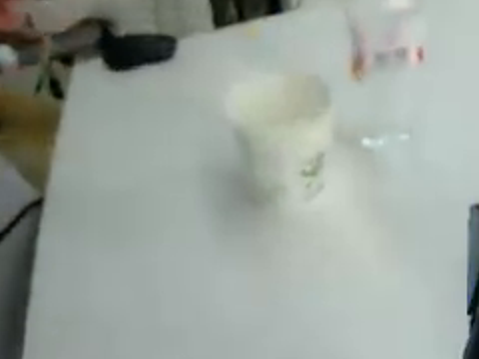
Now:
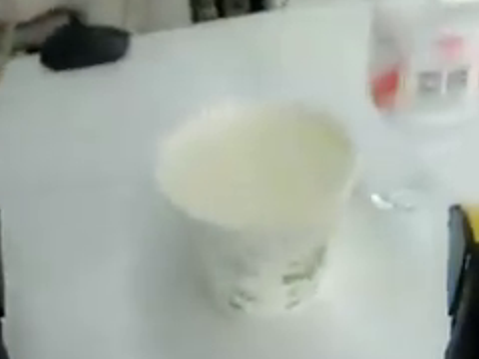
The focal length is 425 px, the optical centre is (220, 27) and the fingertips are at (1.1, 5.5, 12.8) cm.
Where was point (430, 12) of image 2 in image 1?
[381, 19]
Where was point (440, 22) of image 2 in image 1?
[387, 24]
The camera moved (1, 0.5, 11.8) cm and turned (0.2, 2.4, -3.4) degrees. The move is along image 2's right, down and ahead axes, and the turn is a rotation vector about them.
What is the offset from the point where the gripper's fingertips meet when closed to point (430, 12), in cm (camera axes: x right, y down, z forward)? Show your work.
Same point in image 1: (381, 19)
Lens distortion: too large to triangulate
Depth ≈ 15.4 cm
Right of the camera ≈ 8.3 cm
Down from the camera ≈ -0.6 cm
From the fingertips = (right, down, depth) − fingertips = (8.3, -0.6, 15.4) − (1.1, 5.5, 12.8) = (7.2, -6.1, 2.6) cm
Between the fingers? no
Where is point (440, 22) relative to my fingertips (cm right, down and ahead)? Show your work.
Same point in image 1: (387, 24)
Lens distortion: too large to triangulate
Depth ≈ 15.3 cm
Right of the camera ≈ 8.7 cm
Down from the camera ≈ -0.2 cm
From the fingertips = (right, down, depth) − fingertips = (8.7, -0.2, 15.3) − (1.1, 5.5, 12.8) = (7.6, -5.7, 2.5) cm
Between the fingers? no
